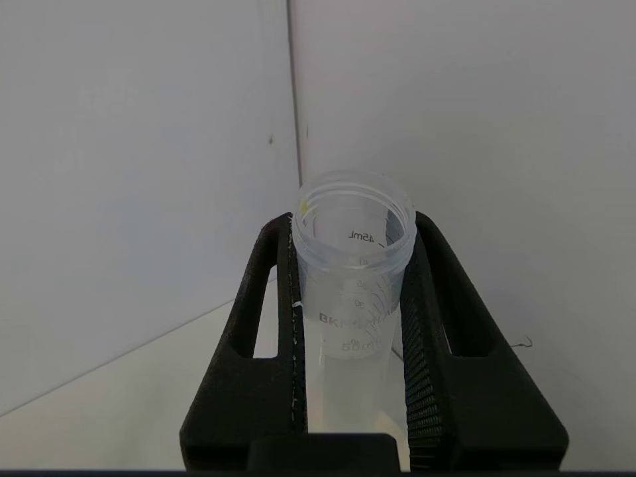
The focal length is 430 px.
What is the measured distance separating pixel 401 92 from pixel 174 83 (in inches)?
4.50

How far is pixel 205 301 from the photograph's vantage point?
0.31 metres

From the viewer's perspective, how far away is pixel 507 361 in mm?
81

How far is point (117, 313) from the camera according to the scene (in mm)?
273

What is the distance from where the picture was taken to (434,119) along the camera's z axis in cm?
17.3

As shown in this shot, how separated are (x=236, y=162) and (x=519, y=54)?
17.2cm

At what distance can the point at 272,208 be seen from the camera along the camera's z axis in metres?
0.30

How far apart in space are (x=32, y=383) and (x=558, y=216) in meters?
0.30

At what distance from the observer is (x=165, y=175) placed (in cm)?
24.1

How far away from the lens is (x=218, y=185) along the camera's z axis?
26.5cm

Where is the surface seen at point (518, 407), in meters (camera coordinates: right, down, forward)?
(0.033, 0.028, 0.072)

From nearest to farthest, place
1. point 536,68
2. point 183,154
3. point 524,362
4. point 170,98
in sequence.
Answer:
1. point 536,68
2. point 524,362
3. point 170,98
4. point 183,154

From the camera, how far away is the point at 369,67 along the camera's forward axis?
0.634ft

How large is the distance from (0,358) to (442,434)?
0.27 m

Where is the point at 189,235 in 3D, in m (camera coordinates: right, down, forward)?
(-0.082, -0.002, 0.273)

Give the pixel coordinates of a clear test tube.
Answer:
(354, 265)

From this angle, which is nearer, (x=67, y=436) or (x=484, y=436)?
(x=484, y=436)

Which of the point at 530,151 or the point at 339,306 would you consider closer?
the point at 339,306
